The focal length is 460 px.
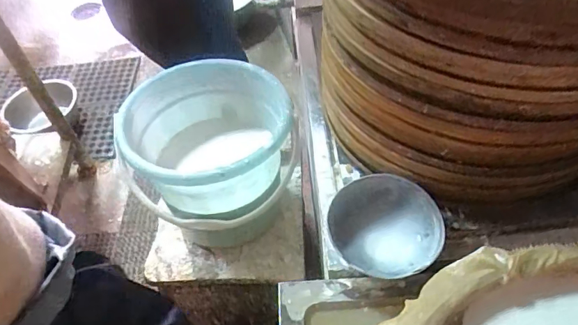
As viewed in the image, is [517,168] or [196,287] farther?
[196,287]

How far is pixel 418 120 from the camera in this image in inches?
24.65

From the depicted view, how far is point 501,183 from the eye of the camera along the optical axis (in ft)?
2.207

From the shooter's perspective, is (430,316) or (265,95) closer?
(430,316)

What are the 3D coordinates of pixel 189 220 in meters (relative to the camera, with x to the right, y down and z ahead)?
(-0.200, 0.116, 0.933)

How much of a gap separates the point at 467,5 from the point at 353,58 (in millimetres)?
195

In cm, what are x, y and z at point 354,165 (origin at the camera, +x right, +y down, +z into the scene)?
(11.5, 0.6, 81.3)

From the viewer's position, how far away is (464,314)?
0.484 meters

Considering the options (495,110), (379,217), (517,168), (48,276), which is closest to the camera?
(48,276)

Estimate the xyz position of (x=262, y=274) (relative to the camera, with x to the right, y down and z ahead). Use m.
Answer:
(-0.057, 0.244, 1.011)

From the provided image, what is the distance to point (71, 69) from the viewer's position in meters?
2.246

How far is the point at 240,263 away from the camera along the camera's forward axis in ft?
3.381

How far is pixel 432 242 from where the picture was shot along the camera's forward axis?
697 mm

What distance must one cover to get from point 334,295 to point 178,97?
0.578 m

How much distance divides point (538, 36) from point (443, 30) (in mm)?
94

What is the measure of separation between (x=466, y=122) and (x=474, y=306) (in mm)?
225

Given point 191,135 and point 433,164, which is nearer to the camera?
point 433,164

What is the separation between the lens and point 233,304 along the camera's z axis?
45.31 inches

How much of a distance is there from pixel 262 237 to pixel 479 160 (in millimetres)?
562

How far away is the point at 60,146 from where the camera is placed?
1633mm

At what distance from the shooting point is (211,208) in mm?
901

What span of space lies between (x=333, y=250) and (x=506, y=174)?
272 millimetres

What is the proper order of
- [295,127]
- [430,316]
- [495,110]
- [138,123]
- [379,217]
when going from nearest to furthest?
1. [430,316]
2. [495,110]
3. [379,217]
4. [295,127]
5. [138,123]
